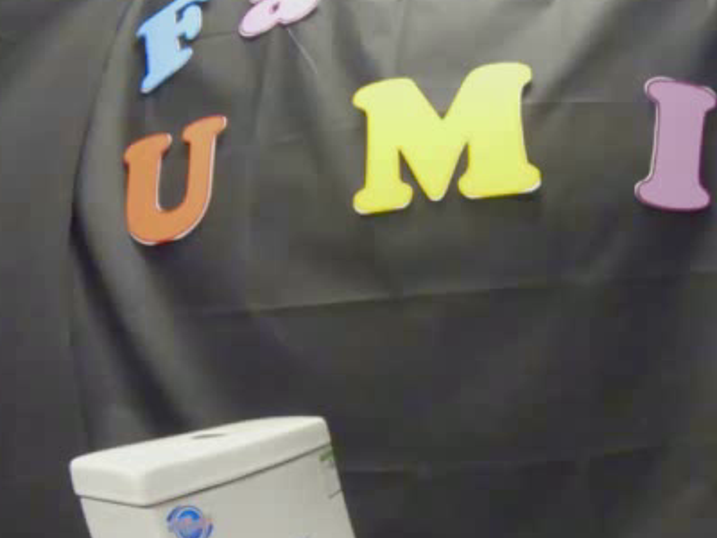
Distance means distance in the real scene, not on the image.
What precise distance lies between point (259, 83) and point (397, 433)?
1027 millimetres

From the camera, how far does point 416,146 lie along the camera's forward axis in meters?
1.208

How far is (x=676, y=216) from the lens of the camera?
1002 mm

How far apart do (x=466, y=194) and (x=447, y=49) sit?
408 millimetres

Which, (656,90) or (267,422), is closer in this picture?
(267,422)

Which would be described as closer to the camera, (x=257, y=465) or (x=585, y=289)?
(x=257, y=465)

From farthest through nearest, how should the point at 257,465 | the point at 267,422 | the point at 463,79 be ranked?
the point at 463,79 → the point at 267,422 → the point at 257,465

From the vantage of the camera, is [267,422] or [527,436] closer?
[267,422]

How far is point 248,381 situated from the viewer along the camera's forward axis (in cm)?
132.8

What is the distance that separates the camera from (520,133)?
1123 mm

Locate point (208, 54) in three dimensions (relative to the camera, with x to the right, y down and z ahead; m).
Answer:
(-0.503, -0.686, 1.517)

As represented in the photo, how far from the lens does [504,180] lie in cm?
112.4

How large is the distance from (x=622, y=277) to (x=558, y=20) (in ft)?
2.217

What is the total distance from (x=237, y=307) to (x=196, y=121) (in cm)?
58.6

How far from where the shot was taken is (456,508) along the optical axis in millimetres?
1138

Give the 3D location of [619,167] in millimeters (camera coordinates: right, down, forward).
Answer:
(499, -242, 1049)

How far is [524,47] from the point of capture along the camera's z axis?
114.6 cm

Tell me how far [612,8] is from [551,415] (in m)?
1.025

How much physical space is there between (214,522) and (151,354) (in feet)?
3.233

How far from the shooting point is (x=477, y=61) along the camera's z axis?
1189mm

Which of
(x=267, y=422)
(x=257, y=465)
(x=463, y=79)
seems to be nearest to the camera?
(x=257, y=465)

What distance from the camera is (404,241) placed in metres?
1.204

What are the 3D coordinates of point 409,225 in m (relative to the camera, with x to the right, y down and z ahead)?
(0.104, -0.103, 1.203)
